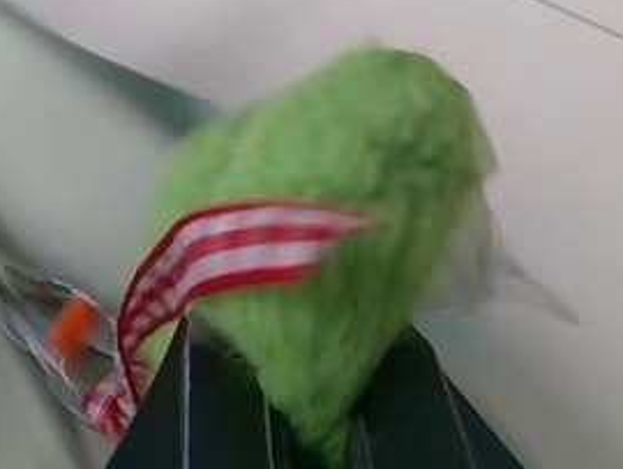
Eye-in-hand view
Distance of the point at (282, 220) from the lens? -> Approx. 7cm
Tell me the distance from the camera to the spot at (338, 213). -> Approx. 7cm
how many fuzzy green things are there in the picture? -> there's one fuzzy green thing.
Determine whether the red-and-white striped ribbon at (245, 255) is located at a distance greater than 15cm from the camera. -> Nope
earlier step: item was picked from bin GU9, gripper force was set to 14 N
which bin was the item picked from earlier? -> bin GU9
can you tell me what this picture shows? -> a close-up of a fuzzy green object with a red and white ribbon across it, between dark gripper fingers, with some clear plastic and a small orange thing off to the left.
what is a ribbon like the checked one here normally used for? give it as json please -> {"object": "ribbon", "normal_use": "tying or decorating things like gifts"}
